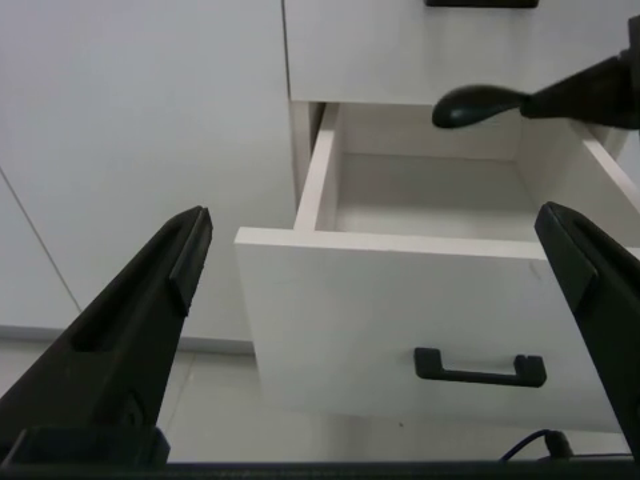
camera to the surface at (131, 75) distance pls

49.4 cm

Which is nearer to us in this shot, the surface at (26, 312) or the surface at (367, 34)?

the surface at (367, 34)

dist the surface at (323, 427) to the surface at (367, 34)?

58.1 cm

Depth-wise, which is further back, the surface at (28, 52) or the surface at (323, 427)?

the surface at (323, 427)

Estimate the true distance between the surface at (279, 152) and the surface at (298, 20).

14.5 cm

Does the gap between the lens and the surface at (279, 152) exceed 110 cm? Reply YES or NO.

NO

